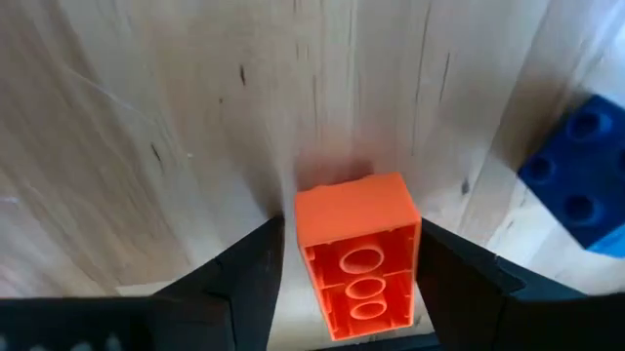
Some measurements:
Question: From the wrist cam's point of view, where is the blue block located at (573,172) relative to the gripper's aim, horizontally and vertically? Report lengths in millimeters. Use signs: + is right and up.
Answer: (61, 26)

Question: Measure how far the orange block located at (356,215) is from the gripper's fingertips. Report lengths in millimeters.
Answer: 29

